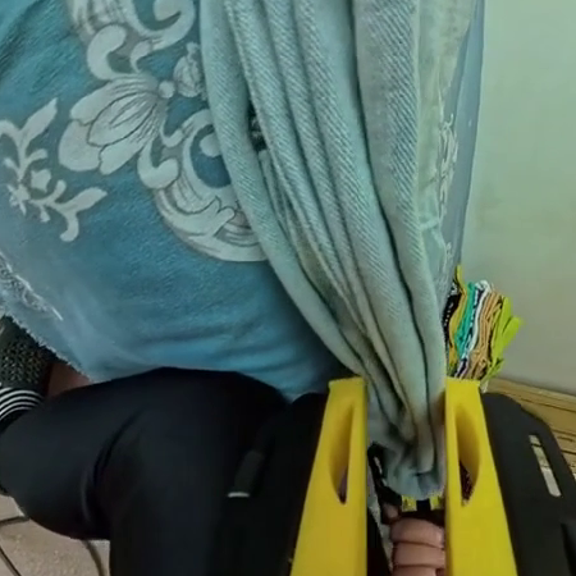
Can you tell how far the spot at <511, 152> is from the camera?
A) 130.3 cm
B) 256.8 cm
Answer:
A
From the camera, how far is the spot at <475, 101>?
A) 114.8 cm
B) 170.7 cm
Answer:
A
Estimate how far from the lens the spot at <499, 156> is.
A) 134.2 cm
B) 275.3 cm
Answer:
A
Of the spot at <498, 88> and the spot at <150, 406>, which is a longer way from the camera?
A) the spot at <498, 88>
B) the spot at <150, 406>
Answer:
A
